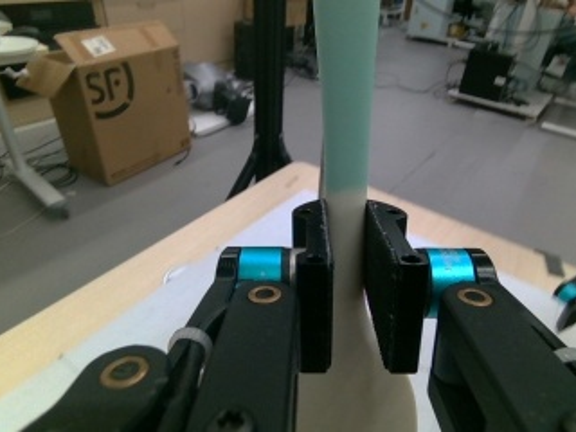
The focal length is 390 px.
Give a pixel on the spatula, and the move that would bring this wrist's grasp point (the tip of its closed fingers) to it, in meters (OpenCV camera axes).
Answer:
(344, 108), offset (-0.003, -0.031, -0.027)

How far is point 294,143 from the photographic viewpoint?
7.660 ft

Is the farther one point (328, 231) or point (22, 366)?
point (22, 366)

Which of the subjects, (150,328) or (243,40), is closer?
(150,328)

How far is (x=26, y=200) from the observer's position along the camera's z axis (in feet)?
5.532

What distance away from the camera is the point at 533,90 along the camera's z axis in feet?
10.079

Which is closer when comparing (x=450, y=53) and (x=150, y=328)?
(x=150, y=328)

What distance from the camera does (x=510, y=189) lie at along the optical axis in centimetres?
193.1

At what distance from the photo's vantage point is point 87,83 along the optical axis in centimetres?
155.8

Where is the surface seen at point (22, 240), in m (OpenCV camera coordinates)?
(-0.975, 0.089, 1.479)

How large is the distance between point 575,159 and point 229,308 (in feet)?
9.301

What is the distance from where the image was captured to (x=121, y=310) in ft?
1.402

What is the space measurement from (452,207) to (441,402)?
185.6 centimetres

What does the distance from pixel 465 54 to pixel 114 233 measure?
441.9 cm

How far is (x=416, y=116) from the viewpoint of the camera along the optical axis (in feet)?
8.982

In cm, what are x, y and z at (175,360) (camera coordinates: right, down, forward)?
(-1.7, 2.2, 6.0)

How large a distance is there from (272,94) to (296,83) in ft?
6.686

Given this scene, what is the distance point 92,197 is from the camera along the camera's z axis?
1.727 m
